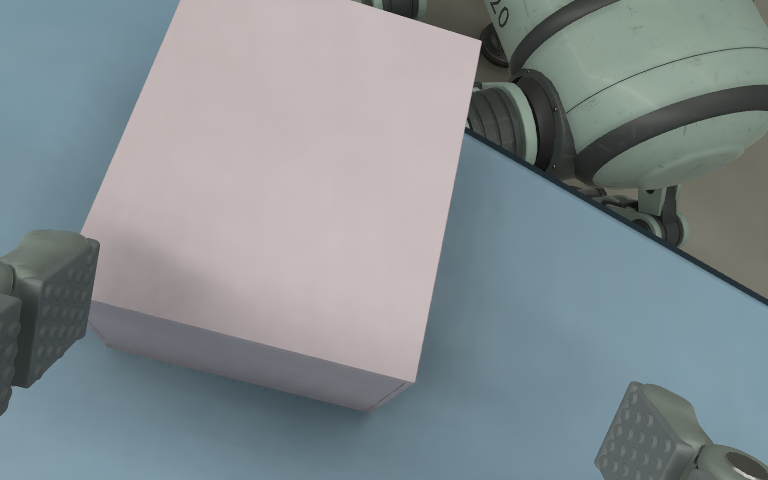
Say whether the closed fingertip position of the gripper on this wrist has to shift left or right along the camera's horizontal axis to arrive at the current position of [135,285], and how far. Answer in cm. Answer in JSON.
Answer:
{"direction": "left", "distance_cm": 5.6}

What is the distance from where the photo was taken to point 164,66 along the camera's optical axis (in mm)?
188

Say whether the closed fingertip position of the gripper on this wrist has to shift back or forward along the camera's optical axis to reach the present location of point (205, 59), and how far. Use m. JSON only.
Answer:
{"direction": "forward", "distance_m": 0.044}

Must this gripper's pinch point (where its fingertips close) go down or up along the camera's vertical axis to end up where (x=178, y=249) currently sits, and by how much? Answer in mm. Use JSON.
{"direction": "up", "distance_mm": 23}

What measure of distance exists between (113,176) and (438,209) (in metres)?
0.086

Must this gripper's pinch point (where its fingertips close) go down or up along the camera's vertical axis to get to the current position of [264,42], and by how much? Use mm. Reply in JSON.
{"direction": "up", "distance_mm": 83}

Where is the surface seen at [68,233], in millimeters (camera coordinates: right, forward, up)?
(-63, 134, 1)

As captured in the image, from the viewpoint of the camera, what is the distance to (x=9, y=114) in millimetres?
242

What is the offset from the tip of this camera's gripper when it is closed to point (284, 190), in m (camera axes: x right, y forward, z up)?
(-0.022, 0.034, 0.039)

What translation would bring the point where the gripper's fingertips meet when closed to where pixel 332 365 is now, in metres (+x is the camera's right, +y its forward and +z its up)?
(-0.008, 0.024, -0.006)

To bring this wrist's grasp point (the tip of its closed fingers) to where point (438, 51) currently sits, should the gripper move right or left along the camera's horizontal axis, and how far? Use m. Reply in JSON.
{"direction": "right", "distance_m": 0.022}

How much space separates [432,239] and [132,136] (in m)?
0.084

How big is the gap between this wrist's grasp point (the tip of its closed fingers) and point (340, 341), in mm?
23

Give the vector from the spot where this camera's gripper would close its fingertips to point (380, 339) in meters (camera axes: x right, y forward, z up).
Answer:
(0.004, 0.025, 0.000)

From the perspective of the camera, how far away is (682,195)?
1.211 metres

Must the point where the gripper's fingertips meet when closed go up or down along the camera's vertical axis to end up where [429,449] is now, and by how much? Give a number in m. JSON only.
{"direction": "down", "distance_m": 0.045}

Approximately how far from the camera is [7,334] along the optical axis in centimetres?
10.8

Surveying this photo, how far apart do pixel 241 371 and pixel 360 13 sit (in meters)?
0.116

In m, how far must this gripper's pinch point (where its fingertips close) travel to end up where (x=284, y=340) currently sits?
0.028

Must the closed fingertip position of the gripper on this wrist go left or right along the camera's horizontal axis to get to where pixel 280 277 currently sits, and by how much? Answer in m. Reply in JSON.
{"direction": "left", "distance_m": 0.022}
